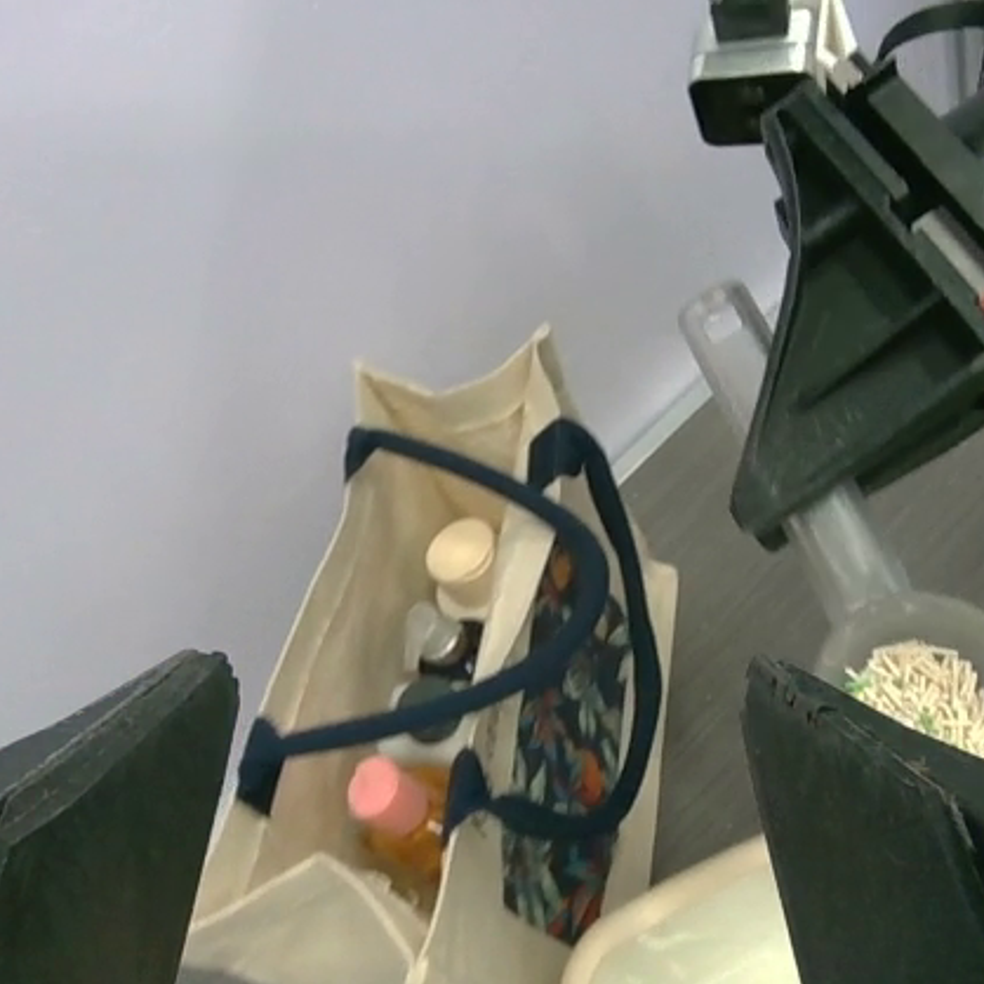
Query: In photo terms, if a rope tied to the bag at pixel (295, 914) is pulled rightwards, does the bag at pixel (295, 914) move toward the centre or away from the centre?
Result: toward the centre
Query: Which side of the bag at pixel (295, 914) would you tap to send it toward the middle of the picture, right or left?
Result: left
